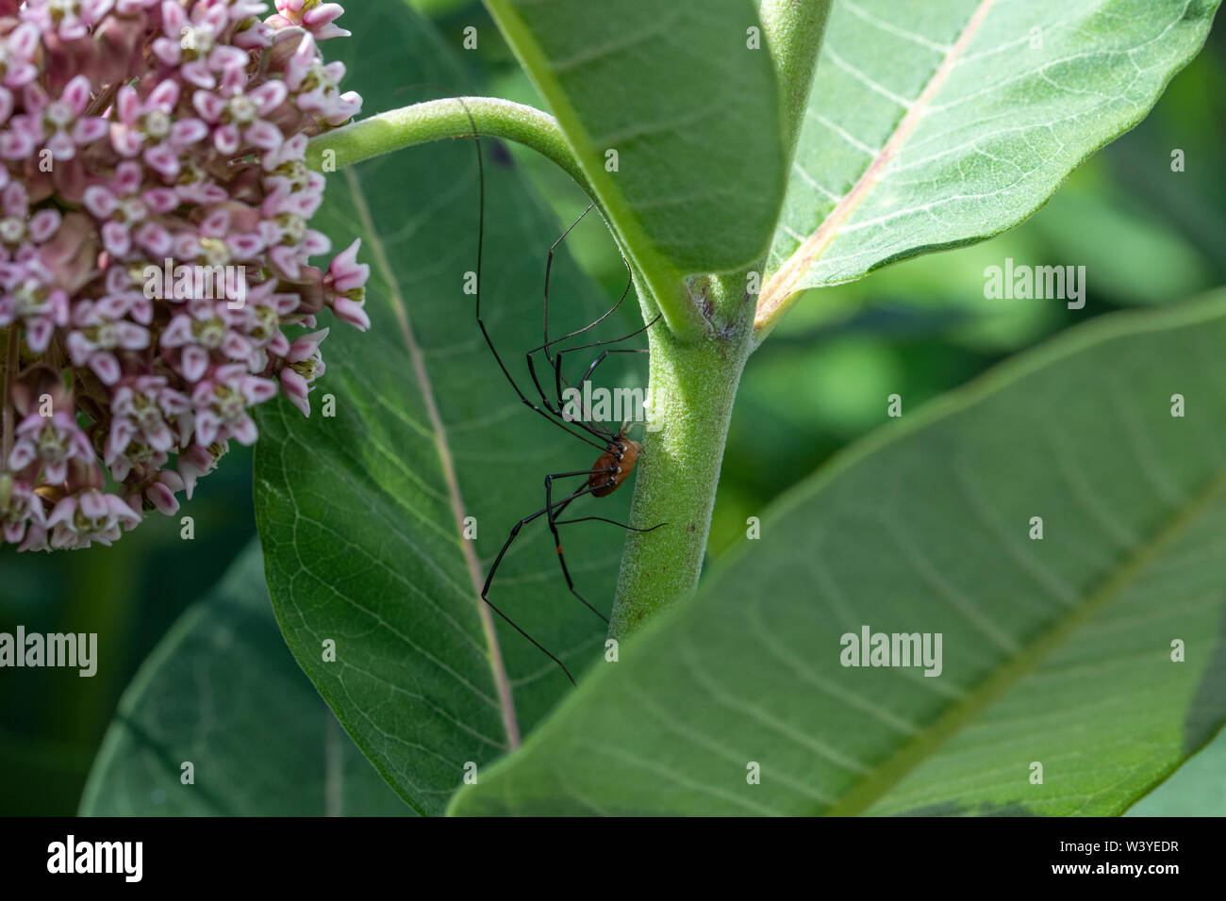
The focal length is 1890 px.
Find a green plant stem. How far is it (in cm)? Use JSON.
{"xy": [490, 126], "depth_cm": 18.4}
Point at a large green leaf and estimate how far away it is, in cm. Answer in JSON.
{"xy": [231, 725], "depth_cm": 26.1}
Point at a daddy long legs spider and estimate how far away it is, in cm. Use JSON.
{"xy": [556, 412], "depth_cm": 24.3}
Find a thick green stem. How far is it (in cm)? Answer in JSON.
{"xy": [678, 466], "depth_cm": 19.3}
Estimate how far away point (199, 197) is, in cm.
17.8
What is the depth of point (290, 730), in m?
0.262
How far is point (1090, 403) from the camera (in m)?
0.151
